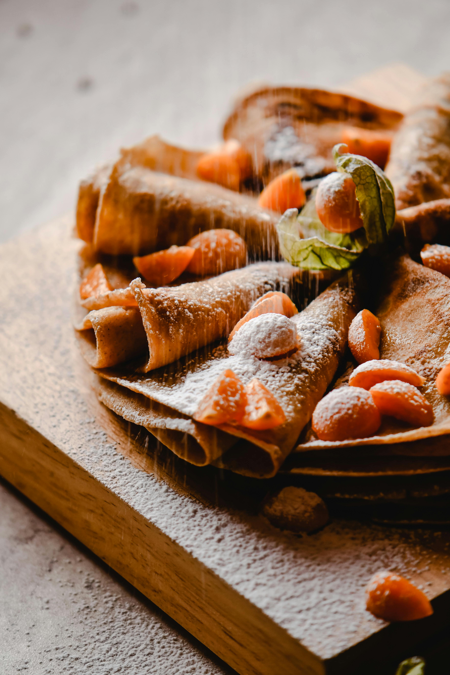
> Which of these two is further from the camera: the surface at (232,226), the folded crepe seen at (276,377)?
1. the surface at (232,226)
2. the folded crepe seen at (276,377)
1
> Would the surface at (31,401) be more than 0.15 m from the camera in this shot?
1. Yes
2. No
1
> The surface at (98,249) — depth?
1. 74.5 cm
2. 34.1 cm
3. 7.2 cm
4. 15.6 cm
2
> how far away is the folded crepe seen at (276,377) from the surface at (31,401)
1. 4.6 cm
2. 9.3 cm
2
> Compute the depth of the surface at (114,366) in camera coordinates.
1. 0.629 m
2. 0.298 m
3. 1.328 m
2
